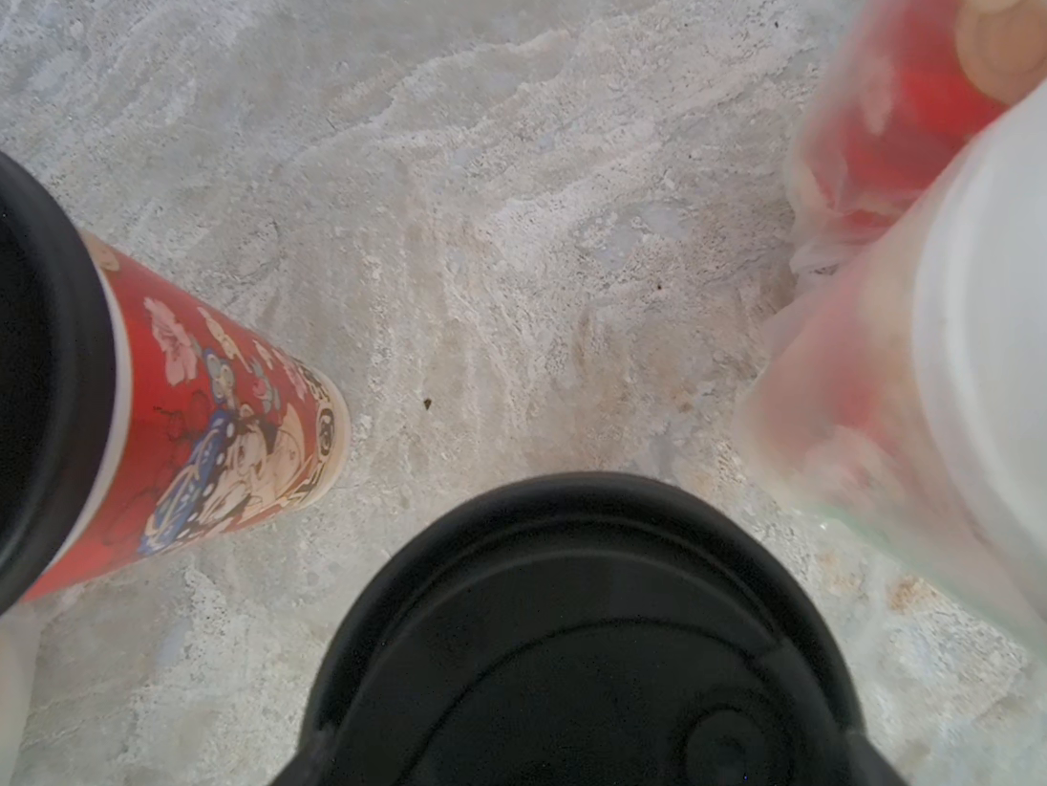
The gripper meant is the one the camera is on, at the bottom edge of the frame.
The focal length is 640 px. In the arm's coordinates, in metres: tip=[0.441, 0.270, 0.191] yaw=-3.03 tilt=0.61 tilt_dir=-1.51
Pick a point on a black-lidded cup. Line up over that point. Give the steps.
Black-lidded cup: at (579, 722)
Where the gripper would land: (605, 768)
Offset right in the picture ≈ -0.004 m
Offset up in the picture ≈ 0.010 m
Picture right, in the arm's axes = (cos(yaw), sin(yaw)) = (cos(-3.03), sin(-3.03)) = (-0.994, -0.111)
Picture up, in the arm's axes = (-sin(yaw), cos(yaw)) = (0.111, -0.994)
Move = offset right × picture right + offset up × picture up = -0.004 × (-0.994, -0.111) + 0.010 × (0.111, -0.994) = (0.005, -0.009) m
Target = tip + move = (0.441, 0.270) + (0.005, -0.009) = (0.446, 0.261) m
Distance to move = √(0.005² + (-0.009)²) = 0.010 m
Lined up before moving (within 0.02 m)? 0.010 < 0.02, so yes
